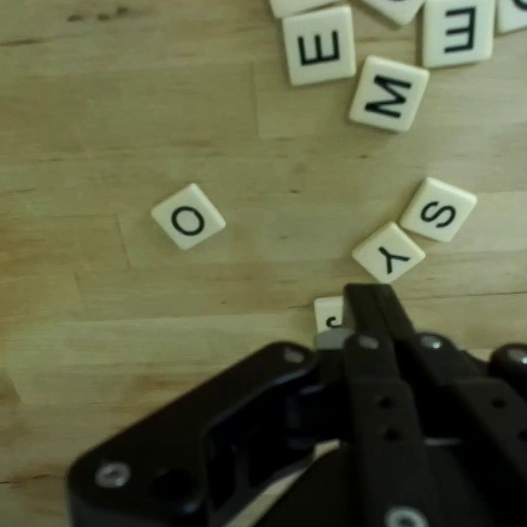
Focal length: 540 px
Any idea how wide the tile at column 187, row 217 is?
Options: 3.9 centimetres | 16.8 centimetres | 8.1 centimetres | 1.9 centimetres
1.9 centimetres
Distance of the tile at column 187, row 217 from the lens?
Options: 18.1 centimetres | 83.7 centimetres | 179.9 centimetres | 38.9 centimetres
18.1 centimetres
